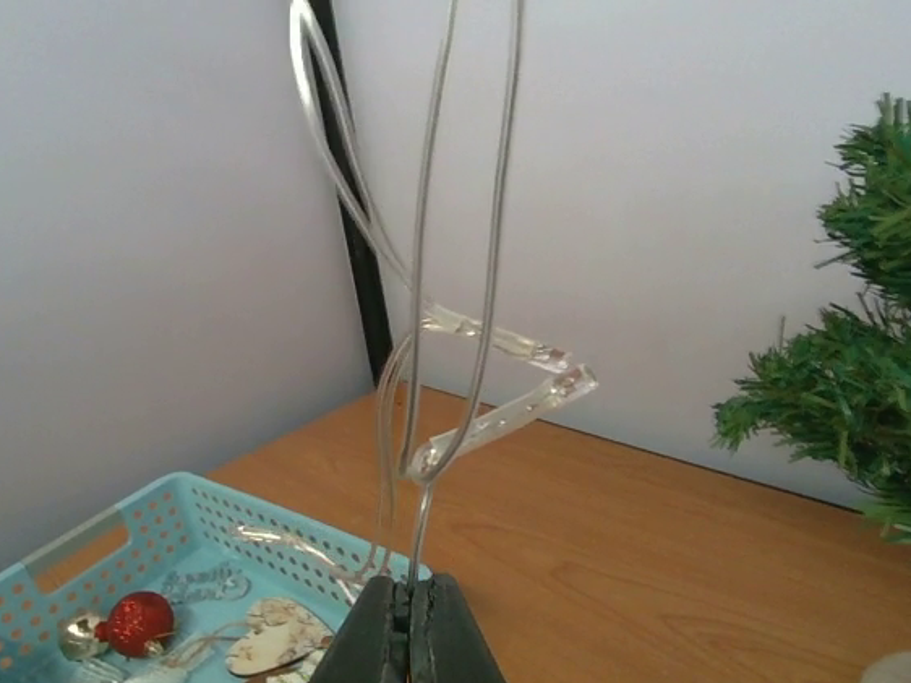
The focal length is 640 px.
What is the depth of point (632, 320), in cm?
63.2
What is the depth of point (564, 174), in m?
0.627
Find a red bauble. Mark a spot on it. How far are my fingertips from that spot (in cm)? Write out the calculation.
Where the fingertips would meet: at (416, 602), depth ≈ 9.6 cm
Red bauble: at (138, 625), depth ≈ 46.8 cm
Forward = object depth − fingertip depth = 46.8 − 9.6 = 37.2 cm
Right of the fingertips ≈ -20.1 cm
Down from the fingertips ≈ 14.5 cm
Straight-line distance = √(forward² + right² + down²) = √(37.2² + (-20.1)² + 14.5²) = 44.7 cm
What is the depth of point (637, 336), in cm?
63.6
